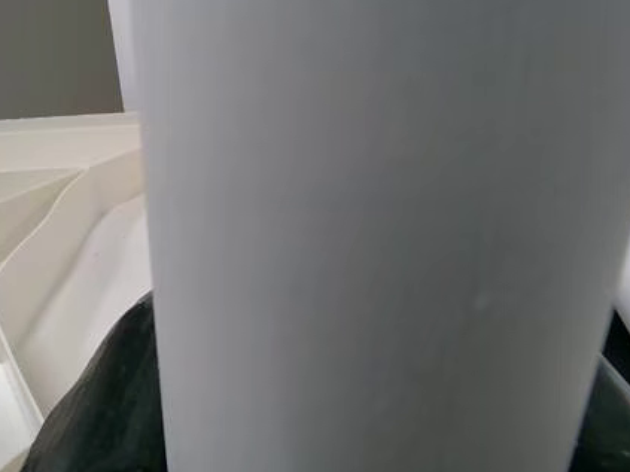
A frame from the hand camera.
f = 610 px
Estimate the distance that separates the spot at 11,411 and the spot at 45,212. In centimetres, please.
15.4

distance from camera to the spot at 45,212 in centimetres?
36.0

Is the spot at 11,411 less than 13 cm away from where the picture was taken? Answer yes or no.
no

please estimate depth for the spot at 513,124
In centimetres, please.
4.9

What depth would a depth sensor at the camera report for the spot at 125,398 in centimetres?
6.2

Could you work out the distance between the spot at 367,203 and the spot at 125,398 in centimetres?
3.3

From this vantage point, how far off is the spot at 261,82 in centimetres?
4.8

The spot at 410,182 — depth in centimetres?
5.0

